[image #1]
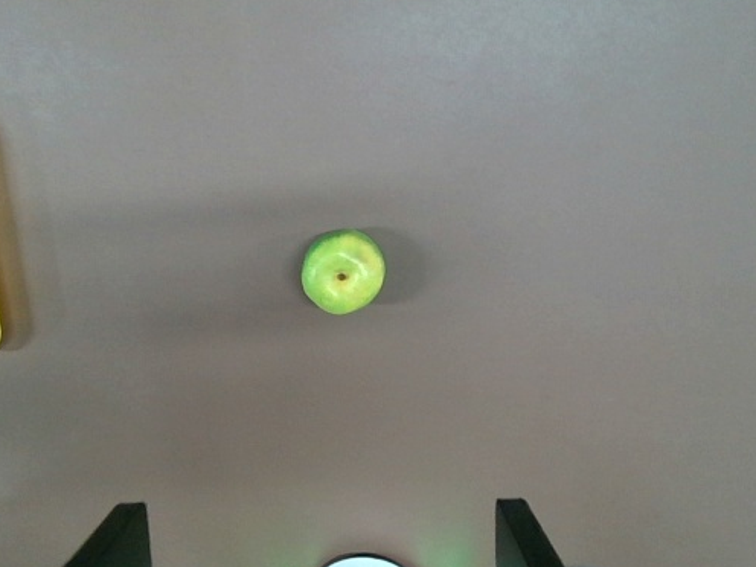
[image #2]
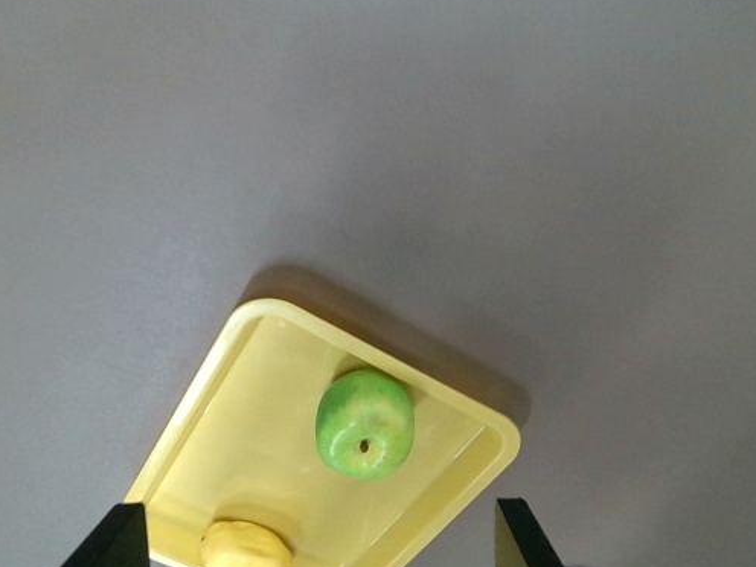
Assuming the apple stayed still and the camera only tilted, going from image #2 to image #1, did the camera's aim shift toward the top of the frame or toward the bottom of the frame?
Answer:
toward the bottom of the frame
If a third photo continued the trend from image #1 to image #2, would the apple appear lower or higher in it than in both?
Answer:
lower
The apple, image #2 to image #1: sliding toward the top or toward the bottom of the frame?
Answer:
toward the top
